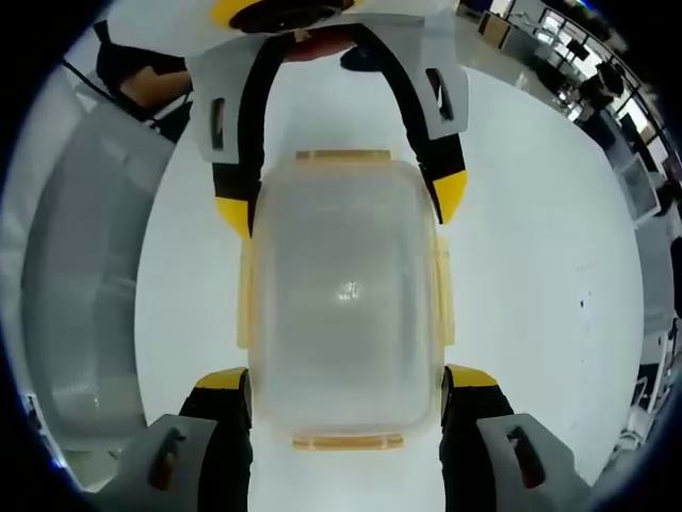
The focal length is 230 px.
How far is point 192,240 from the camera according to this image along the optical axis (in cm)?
20.0

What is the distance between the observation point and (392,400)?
11.8 centimetres

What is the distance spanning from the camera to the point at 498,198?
0.215 m

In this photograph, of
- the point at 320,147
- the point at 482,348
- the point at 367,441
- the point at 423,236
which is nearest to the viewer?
the point at 367,441

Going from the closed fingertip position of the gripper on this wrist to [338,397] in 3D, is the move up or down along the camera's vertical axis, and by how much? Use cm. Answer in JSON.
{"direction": "down", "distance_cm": 2.6}

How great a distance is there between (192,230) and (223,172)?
5.62 inches

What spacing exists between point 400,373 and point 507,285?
16.1 centimetres

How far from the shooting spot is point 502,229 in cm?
20.6

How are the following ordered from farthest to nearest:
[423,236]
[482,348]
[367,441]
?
1. [482,348]
2. [423,236]
3. [367,441]

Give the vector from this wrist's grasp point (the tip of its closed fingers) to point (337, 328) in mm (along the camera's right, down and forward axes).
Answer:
(-15, -16, 4)

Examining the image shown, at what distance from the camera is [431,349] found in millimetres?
126

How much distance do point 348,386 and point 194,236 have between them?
207 mm

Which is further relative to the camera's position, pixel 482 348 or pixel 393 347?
pixel 482 348

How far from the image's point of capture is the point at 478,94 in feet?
0.890

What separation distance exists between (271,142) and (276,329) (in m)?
0.211

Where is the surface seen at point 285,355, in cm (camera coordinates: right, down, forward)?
(-3.6, 5.7, 12.8)

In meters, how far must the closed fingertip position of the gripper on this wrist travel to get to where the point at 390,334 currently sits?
0.021

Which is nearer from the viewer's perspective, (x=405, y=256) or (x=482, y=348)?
(x=405, y=256)

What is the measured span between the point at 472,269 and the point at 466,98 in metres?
0.167

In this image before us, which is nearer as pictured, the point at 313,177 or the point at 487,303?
the point at 313,177

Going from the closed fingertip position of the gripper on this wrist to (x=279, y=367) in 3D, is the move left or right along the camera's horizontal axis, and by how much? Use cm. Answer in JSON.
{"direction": "left", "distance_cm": 5.1}

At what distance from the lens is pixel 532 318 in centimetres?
18.3

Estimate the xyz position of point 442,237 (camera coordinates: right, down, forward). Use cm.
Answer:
(9.5, -2.5, 20.2)

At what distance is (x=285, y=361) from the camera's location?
12.7cm

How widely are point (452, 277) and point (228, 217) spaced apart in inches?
7.48

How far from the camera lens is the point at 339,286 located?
0.137m

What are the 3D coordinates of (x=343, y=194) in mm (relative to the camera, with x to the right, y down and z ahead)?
(0, -46, 147)
